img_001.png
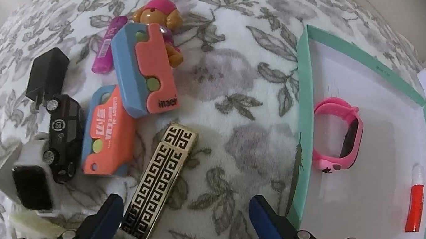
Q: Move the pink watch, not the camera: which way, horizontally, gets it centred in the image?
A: Left
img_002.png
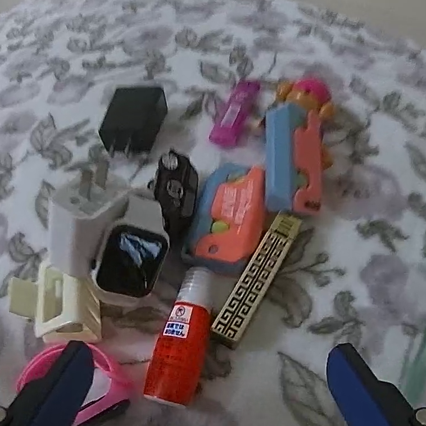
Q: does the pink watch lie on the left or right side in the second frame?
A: Left
